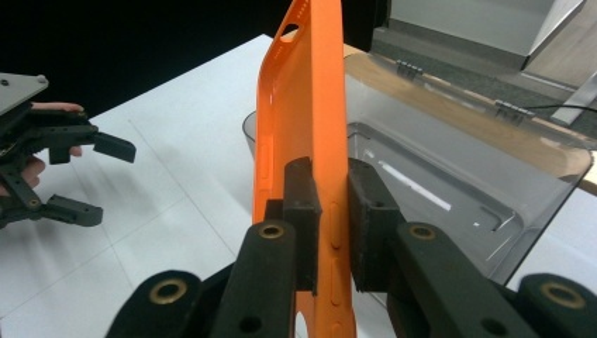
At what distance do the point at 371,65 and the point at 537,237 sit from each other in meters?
0.234

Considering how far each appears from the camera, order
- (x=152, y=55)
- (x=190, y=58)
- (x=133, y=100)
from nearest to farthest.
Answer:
(x=133, y=100) < (x=152, y=55) < (x=190, y=58)

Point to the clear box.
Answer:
[449, 190]

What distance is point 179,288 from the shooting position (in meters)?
0.057

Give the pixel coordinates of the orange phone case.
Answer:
(303, 133)

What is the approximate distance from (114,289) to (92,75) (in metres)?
0.663

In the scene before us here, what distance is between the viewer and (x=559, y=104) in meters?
1.258

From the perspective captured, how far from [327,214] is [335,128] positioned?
0.027 m

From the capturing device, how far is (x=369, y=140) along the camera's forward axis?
15.07 inches

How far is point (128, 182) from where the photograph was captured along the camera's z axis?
1.251ft

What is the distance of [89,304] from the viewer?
11.27 inches

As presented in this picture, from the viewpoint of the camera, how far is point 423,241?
66 millimetres

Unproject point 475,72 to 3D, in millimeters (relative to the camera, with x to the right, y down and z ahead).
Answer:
(868, -470, 1489)

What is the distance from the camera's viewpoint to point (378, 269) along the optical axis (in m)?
0.076

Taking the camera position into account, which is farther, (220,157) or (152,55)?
(152,55)

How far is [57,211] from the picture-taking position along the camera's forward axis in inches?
9.85

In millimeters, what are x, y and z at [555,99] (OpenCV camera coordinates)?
(1112, -299, 1311)

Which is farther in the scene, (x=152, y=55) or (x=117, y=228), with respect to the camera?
(x=152, y=55)

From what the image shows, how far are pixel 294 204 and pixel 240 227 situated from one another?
26.0 cm
